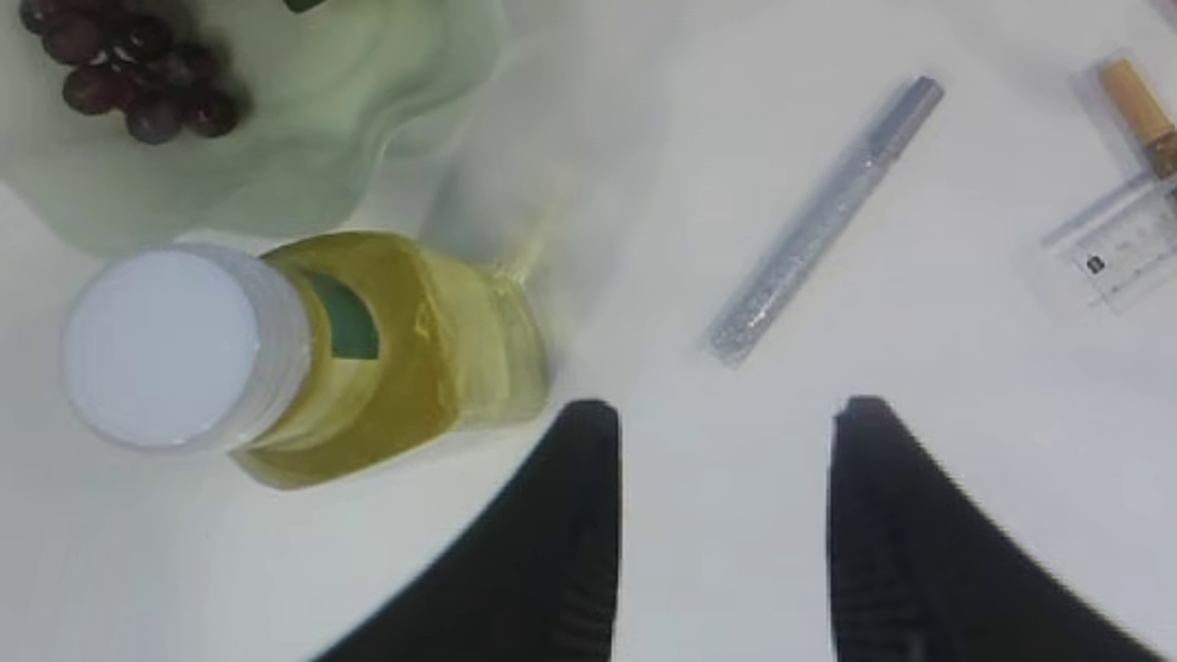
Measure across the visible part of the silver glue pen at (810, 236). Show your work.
True span ~ 13.0 cm
Edge pixels: (717, 357), (931, 79)
Span in the image = sqrt((931 - 717)**2 + (357 - 79)**2) = 351 px
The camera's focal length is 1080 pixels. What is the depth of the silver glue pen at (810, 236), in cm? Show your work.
Distance = focal length * true span / span in the image = 1080 * 13.0 / 351 = 40.0 cm
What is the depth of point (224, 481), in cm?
39.8
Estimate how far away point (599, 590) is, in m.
0.11
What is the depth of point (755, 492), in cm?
38.6
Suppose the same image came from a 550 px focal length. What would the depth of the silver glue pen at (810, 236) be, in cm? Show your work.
Distance = focal length * true span / span in the image = 550 * 13.0 / 351 = 20.4 cm
